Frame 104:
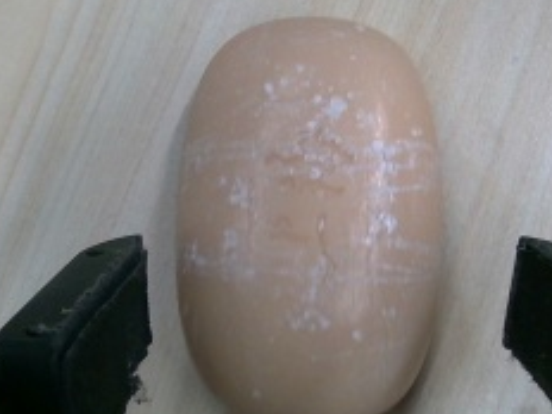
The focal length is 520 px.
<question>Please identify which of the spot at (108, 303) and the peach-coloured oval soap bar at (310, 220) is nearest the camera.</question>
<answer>The spot at (108, 303), by the look of it.</answer>
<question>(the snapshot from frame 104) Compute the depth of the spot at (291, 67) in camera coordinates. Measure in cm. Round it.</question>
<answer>The spot at (291, 67) sits about 11 centimetres away.</answer>
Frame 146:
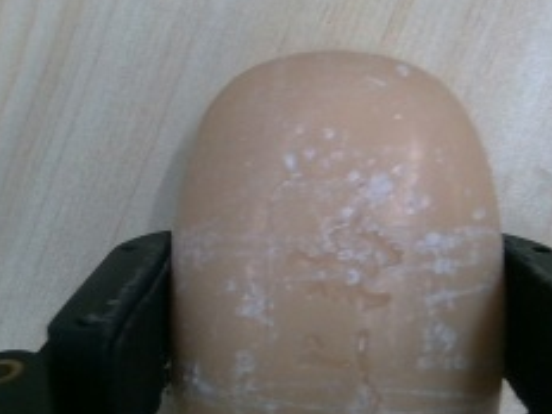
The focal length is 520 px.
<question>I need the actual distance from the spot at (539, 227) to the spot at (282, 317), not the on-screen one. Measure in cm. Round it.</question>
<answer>Roughly 7 centimetres.</answer>
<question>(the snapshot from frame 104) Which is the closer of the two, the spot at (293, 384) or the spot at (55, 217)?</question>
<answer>It's the spot at (293, 384).</answer>
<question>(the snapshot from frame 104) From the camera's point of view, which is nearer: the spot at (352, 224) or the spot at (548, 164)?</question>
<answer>The spot at (352, 224) sits closer.</answer>
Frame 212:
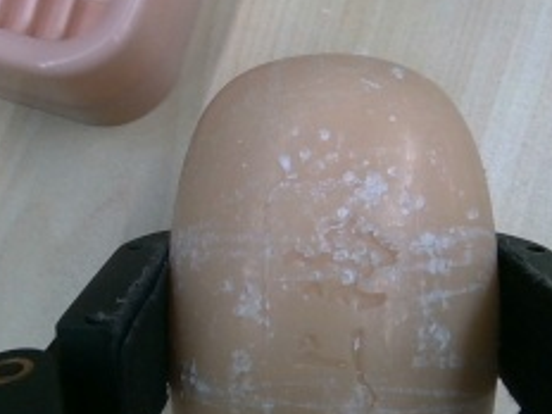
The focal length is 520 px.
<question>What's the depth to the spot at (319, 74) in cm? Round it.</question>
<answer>I'd estimate 8 centimetres.</answer>
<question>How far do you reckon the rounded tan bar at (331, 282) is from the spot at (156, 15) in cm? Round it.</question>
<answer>Somewhere around 8 centimetres.</answer>
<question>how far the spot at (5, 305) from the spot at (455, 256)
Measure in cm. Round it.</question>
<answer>Just about 12 centimetres.</answer>
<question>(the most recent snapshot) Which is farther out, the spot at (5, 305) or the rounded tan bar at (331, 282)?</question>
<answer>The spot at (5, 305) sits farther back.</answer>
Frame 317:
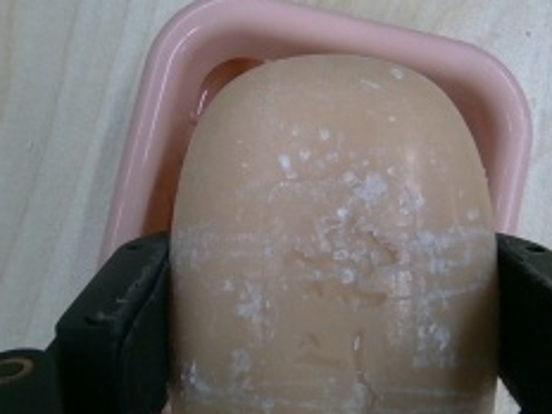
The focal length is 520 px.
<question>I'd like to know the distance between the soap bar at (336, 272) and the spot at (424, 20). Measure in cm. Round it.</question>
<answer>Estimated: 10 centimetres.</answer>
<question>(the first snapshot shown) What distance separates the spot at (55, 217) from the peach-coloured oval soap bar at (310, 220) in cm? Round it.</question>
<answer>Just about 7 centimetres.</answer>
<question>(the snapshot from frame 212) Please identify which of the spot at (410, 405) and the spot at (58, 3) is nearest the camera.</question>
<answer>The spot at (410, 405) is closest.</answer>
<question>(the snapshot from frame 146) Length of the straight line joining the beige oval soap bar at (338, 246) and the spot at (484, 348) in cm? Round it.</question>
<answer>~3 centimetres</answer>
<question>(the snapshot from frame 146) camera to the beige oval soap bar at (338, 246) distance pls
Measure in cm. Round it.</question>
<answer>It's roughly 7 centimetres from the lens.</answer>
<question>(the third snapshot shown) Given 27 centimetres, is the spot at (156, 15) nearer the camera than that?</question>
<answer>yes</answer>
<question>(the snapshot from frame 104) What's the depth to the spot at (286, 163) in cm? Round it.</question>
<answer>Roughly 11 centimetres from the viewpoint.</answer>
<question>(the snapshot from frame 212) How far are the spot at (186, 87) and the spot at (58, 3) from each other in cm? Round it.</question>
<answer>~4 centimetres</answer>
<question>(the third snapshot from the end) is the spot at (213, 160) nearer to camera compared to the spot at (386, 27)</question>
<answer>yes</answer>
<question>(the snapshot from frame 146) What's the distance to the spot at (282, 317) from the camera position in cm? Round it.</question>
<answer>Maybe 7 centimetres.</answer>
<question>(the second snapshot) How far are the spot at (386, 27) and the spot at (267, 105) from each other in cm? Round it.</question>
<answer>I'd say 5 centimetres.</answer>
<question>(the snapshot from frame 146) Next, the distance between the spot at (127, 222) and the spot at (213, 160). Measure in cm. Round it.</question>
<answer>The distance is about 4 centimetres.</answer>
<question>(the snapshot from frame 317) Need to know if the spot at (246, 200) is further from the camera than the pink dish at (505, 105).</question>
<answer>no</answer>
